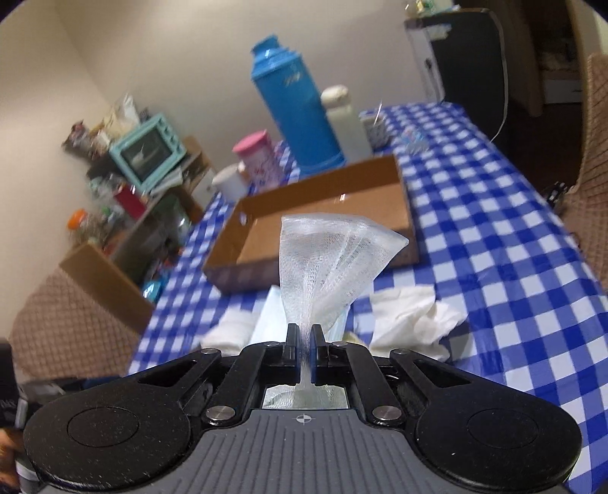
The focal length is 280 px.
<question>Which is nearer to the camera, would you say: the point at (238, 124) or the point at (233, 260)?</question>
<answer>point at (233, 260)</answer>
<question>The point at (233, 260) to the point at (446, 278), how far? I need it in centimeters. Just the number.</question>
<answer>38.2</answer>
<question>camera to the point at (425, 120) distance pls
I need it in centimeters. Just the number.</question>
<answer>67.5</answer>
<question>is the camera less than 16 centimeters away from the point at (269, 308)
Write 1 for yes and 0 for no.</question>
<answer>0</answer>
